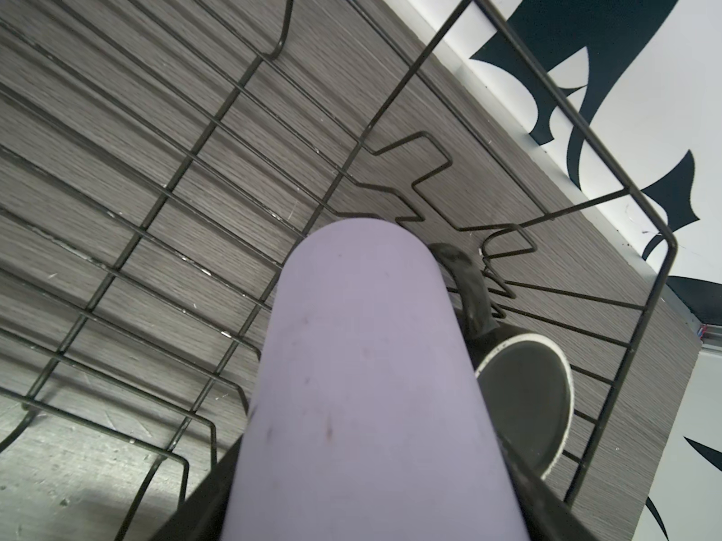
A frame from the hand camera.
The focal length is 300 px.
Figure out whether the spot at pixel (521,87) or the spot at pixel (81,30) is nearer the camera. The spot at pixel (81,30).
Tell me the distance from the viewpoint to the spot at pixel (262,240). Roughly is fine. 220 mm.
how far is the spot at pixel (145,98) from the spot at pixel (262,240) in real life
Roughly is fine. 105 mm.
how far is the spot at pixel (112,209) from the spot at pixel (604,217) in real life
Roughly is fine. 462 mm.
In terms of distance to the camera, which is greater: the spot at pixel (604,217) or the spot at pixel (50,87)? The spot at pixel (604,217).
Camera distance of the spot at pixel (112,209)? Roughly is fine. 191 mm.
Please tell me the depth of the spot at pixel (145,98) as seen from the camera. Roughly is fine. 195 mm.
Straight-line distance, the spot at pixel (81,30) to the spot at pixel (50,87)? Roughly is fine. 36 mm.
